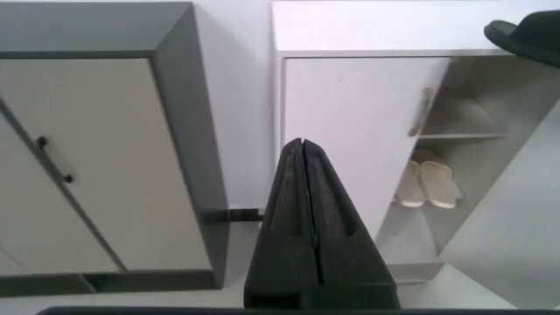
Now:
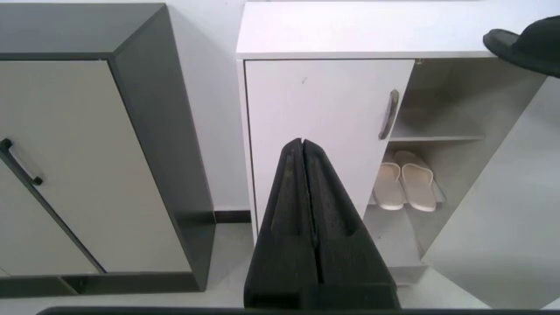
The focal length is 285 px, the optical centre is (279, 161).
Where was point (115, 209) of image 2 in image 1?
[142, 207]
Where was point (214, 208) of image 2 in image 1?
[229, 207]
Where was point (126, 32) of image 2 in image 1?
[162, 31]
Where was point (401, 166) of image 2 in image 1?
[420, 164]
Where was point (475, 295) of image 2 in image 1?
[493, 291]
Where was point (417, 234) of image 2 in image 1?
[434, 231]
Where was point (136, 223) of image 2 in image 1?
[162, 221]
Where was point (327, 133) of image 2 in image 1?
[358, 130]
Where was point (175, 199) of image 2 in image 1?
[200, 196]
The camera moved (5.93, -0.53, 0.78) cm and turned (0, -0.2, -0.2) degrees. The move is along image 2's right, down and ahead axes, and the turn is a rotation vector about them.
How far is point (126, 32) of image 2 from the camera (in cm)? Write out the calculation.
Same point in image 1: (162, 31)
Lens distortion: small
With the camera's turn undone = (162, 31) rotated by (0, 0.2, 0.2) degrees = (164, 31)
Parallax in x = 164 - 126 = 38 px
Pixels from centre = 164 - 279 = -115 px
Depth = (focal length * move right - pixels from centre * move ahead) / parallax = (285 * 5.93 - (-115) * 0.78) / 38 = (1690.05 - (-89.7)) / 38 = 1779.75 / 38 = 46.8 cm
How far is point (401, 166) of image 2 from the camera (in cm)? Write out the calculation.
Same point in image 1: (420, 164)
Lens distortion: small
With the camera's turn undone = (420, 164) rotated by (0, 0.2, 0.2) degrees = (421, 164)
Parallax in x = 421 - 401 = 20 px
Pixels from centre = 421 - 279 = 142 px
Depth = (focal length * move right - pixels from centre * move ahead) / parallax = (285 * 5.93 - 142 * 0.78) / 20 = (1690.05 - 110.76) / 20 = 1579.29 / 20 = 79.0 cm
